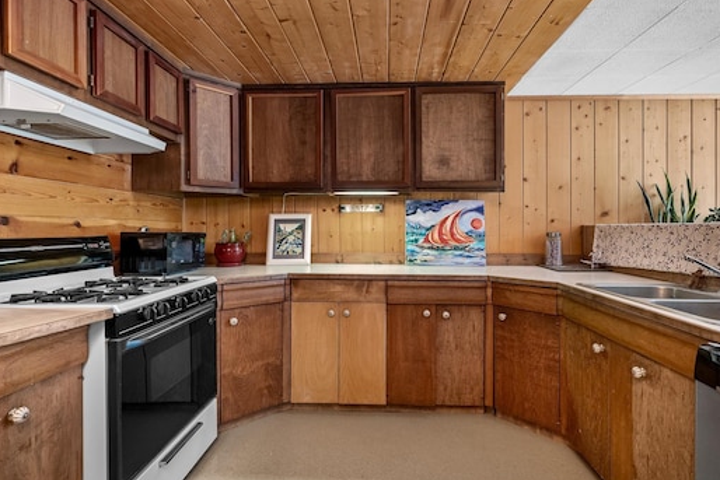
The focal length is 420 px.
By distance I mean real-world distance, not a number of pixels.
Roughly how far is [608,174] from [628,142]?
0.29 meters

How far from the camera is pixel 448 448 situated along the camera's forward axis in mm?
2195

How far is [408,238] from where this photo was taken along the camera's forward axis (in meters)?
3.15

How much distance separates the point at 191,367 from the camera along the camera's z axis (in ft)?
6.57

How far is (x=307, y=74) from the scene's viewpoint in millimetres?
2683

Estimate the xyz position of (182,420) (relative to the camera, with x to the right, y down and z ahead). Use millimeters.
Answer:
(-781, 798, 1906)

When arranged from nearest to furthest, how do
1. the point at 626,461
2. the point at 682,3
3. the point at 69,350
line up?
the point at 69,350 < the point at 626,461 < the point at 682,3

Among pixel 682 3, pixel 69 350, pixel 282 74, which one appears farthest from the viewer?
pixel 282 74

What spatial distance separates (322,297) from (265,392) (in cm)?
66

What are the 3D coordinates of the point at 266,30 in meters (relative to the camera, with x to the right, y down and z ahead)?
(-0.46, -1.03, 2.08)

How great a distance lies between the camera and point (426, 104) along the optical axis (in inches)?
110

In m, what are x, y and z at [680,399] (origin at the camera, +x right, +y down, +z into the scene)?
(1.01, 0.50, 1.30)

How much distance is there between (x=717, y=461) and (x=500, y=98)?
224cm

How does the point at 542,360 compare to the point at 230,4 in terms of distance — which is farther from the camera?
the point at 542,360

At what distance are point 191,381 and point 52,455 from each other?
0.76 metres

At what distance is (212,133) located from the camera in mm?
2742

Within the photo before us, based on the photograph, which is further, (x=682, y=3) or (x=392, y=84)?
(x=392, y=84)

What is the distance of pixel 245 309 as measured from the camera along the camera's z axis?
249cm

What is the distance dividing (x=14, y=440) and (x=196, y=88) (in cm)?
211

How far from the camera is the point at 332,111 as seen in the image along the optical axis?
2841 mm

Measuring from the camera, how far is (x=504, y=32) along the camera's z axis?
81.9 inches

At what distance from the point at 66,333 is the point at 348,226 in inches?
82.8

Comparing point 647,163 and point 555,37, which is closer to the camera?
point 555,37
